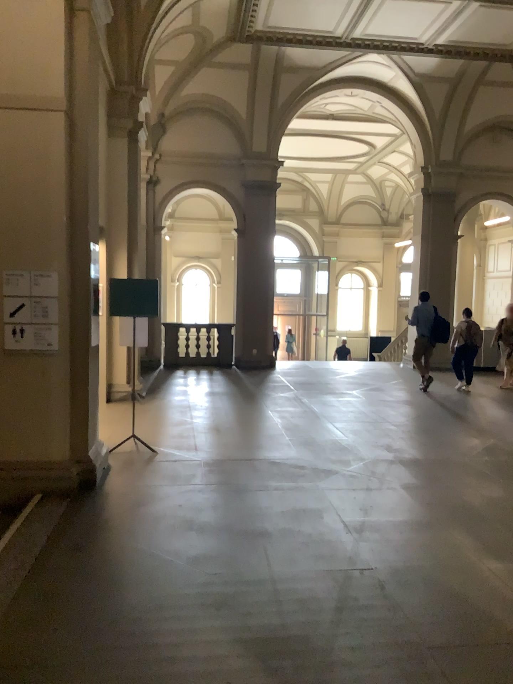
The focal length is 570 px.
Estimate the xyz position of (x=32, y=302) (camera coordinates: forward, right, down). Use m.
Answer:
(4.68, -1.83, -0.27)

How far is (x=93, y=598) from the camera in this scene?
3.08m

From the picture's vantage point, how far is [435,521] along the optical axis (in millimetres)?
4273

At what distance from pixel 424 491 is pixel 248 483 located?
1510 millimetres

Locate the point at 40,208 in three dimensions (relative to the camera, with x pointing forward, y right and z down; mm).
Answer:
(4621, -1739, -1018)

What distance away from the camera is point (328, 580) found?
11.0ft

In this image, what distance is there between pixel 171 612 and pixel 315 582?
858 mm

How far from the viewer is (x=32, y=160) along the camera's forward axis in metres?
4.62

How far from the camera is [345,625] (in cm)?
288

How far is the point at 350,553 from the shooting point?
3.70m

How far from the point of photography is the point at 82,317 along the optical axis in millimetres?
4836

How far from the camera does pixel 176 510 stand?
14.3 feet

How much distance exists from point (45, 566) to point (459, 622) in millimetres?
2366

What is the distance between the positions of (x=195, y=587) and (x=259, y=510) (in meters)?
1.23

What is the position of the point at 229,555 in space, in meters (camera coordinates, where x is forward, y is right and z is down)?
(3.61, -0.16, 1.39)

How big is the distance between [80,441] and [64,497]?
51 centimetres

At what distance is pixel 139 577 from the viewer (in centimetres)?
331
